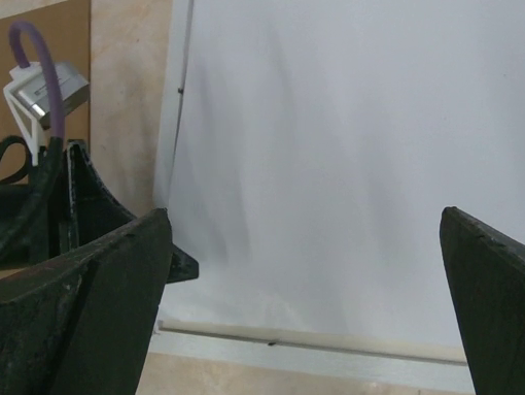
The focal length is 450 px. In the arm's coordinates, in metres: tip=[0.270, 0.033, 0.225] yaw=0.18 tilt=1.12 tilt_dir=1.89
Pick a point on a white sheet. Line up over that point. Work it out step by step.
White sheet: at (370, 116)
Spot straight below the gripper: (383, 242)
Error right in the picture: about -0.008 m
Error up in the picture: about 0.102 m
Picture right, in the arm's axes = (cos(yaw), sin(yaw)) = (cos(0.18), sin(0.18)) = (0.984, 0.179)
Picture up, in the arm's axes = (-sin(yaw), cos(yaw)) = (-0.179, 0.984)
Move = error right * picture right + error up * picture up = -0.008 * (0.984, 0.179) + 0.102 * (-0.179, 0.984) = (-0.026, 0.099) m
Target = tip + move = (0.270, 0.033) + (-0.026, 0.099) = (0.244, 0.132) m
Length of the move = sqrt((-0.026)^2 + 0.099^2) = 0.102 m
Lined up before the move (within 0.02 m)? 0.102 >= 0.02, so no
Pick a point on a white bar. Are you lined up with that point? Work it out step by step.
White bar: at (412, 373)
Spot straight below the gripper: (383, 242)
Error right in the picture: about 0.017 m
Error up in the picture: about -0.095 m
Picture right, in the arm's axes = (cos(yaw), sin(yaw)) = (cos(0.18), sin(0.18)) = (0.984, 0.179)
Picture up, in the arm's axes = (-sin(yaw), cos(yaw)) = (-0.179, 0.984)
Move = error right * picture right + error up * picture up = 0.017 * (0.984, 0.179) + (-0.095) * (-0.179, 0.984) = (0.034, -0.090) m
Target = tip + move = (0.270, 0.033) + (0.034, -0.090) = (0.304, -0.057) m
Length of the move = sqrt(0.034^2 + (-0.090)^2) = 0.096 m
Lined up (within 0.02 m)? 0.096 >= 0.02, so no
